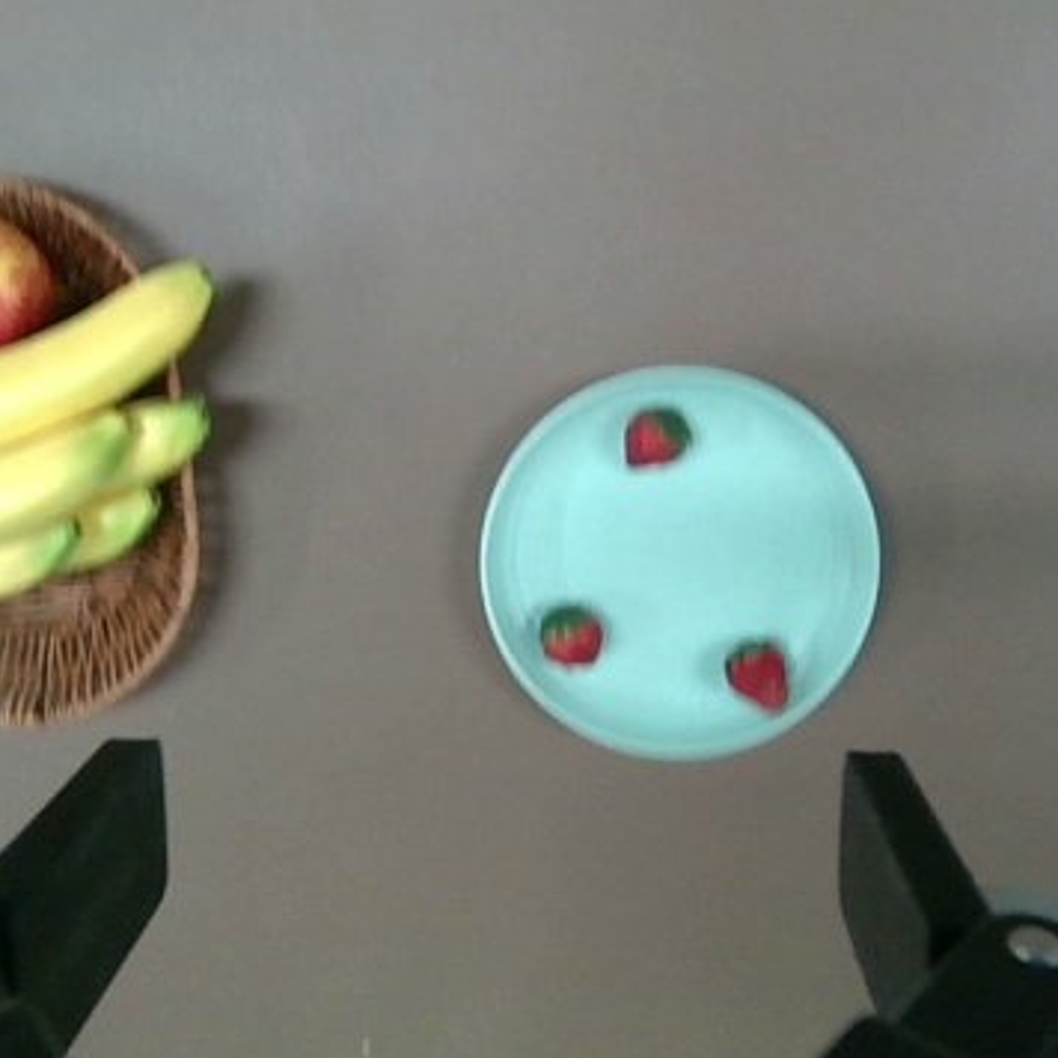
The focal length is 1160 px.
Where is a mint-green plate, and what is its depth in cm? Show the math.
Pixel: (717, 548)
Edge pixels: (482, 563), (881, 563)
Size in pixels = 881 - 482 = 399 px
Actual size ≈ 19.9 cm
Distance from the camera = focal length · actual size / size in pixels = 1160 · 19.9 / 399 = 57.9 cm
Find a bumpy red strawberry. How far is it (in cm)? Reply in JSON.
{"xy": [658, 429], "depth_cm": 55.9}
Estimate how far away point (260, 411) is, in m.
0.595
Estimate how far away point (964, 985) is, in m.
0.099
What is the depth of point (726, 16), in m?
0.561
